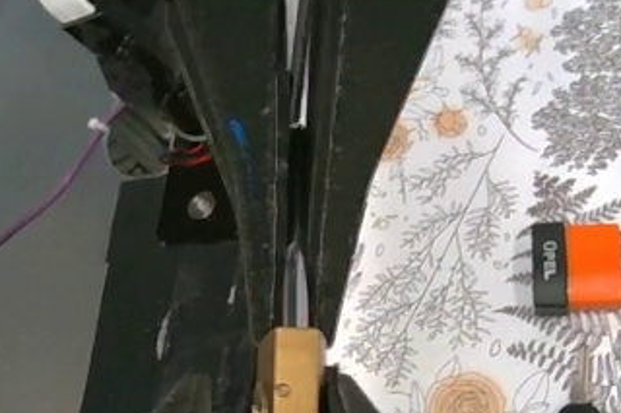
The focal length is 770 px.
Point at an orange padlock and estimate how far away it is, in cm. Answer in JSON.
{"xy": [577, 256], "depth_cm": 36.7}
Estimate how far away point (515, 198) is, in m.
0.417
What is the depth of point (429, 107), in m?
0.462
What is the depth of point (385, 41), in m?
0.115
